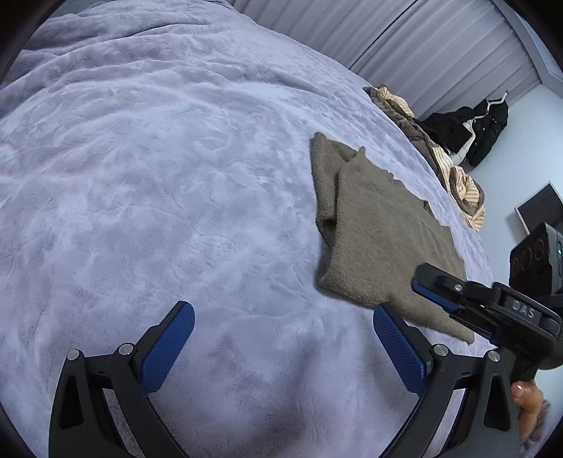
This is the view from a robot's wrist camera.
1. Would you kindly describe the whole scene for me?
A folded olive-brown garment lies on a rumpled lilac-grey cover, with a striped brown and tan cloth and some black items behind it. A black gripper with blue pads reaches in from the bottom edge. At the right, a hand is next to another black device that also has a blue pad.
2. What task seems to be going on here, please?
Folding or sorting clothes
3. Find the distance between pixel (329, 357) and the camera. Measure in centimetres.
14.8
4. Distance of the lilac blanket seen at (158, 176) from the lens in centimetres?
15.3
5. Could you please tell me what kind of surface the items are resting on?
They are resting on a wide, soft surface covered in wrinkled lilac-grey fabric, which looks like a bed.
